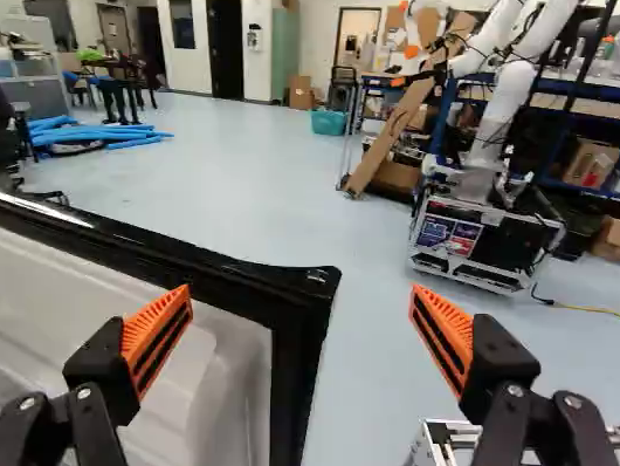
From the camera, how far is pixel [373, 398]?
0.921 meters
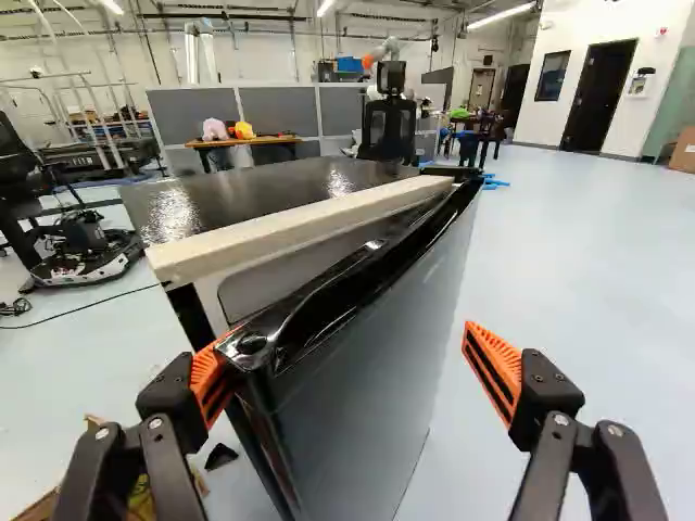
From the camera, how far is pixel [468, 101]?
7.121 meters
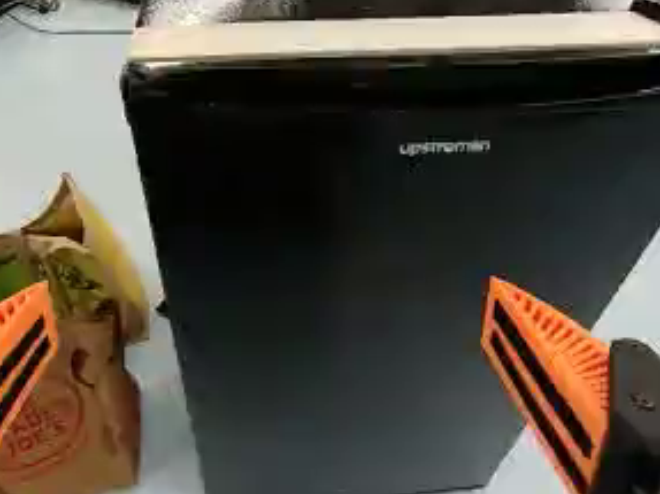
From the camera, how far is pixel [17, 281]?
0.942 meters
